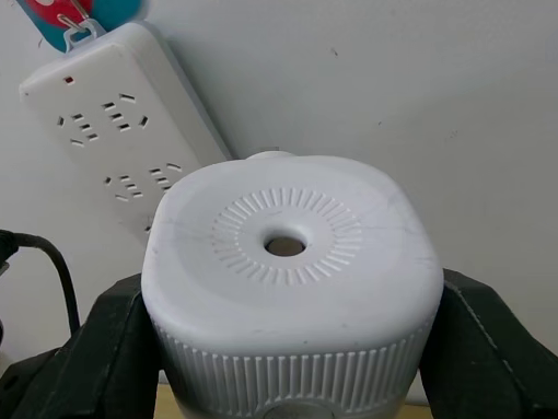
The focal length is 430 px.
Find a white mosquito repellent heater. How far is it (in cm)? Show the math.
Position in the image: (292, 271)
Endpoints: (146, 305), (437, 305)
Span in the image = 437 - 146 = 291 px
True span ≈ 5.0 cm
Depth = focal length · true span / span in the image = 430 · 5.0 / 291 = 7.4 cm
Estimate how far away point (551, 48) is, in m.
0.171
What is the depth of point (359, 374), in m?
0.071
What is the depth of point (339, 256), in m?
0.081
